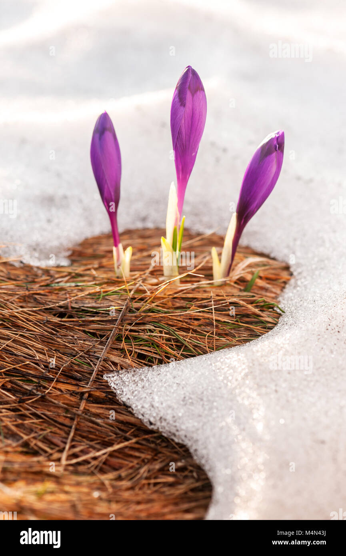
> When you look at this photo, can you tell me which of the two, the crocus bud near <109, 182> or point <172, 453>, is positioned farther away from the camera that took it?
The crocus bud near <109, 182>
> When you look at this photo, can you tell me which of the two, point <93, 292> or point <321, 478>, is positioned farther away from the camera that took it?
Point <93, 292>
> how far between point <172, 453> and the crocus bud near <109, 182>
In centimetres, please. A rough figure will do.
11 cm
